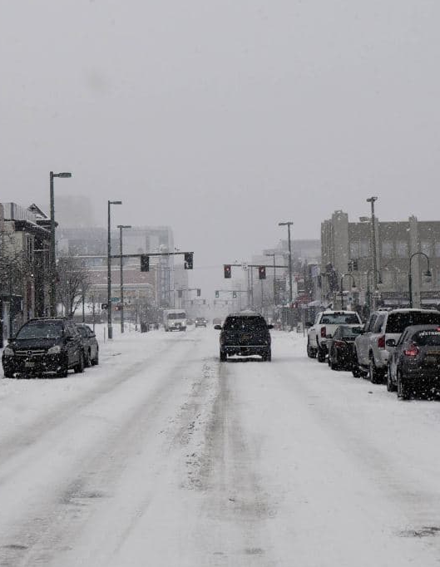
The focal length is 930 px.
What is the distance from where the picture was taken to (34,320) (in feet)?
98.6

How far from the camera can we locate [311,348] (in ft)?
122

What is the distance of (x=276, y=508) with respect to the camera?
8.58 metres

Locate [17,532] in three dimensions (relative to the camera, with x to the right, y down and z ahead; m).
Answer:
(-1.70, 2.10, 7.75)

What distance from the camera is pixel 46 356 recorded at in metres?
28.1

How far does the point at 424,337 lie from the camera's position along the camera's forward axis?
19.3m

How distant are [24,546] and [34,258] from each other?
185 ft

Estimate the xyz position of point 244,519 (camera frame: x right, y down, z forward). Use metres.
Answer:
(0.21, 2.09, 8.14)

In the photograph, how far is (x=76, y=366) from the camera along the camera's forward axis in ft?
99.6

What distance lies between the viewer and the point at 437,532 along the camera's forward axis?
752 cm

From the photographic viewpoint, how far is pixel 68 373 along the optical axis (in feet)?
98.5

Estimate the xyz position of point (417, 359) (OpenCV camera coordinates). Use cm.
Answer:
(405, 157, 1898)

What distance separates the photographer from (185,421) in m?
16.0
